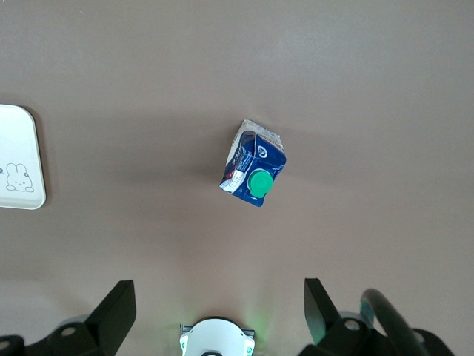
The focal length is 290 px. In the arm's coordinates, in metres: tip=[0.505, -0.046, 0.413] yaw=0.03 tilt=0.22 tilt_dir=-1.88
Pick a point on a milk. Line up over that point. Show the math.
Milk: at (253, 162)
Spot straight below the gripper: (240, 172)
Gap right in the picture ≈ 0.016 m
Gap up in the picture ≈ 0.012 m
Picture right, in the arm's axes = (cos(yaw), sin(yaw)) = (cos(0.03), sin(0.03)) = (1.000, 0.030)
Picture up, in the arm's axes = (-sin(yaw), cos(yaw)) = (-0.030, 1.000)
Move = gap right × picture right + gap up × picture up = 0.016 × (1.000, 0.030) + 0.012 × (-0.030, 1.000) = (0.016, 0.012) m
New position = tip + move = (0.505, -0.046) + (0.016, 0.012) = (0.521, -0.034) m
Distance to move = √(0.016² + 0.012²) = 0.02000 m
Lined up before moving (within 0.02 m)? 0.02000 ≥ 0.02, so no
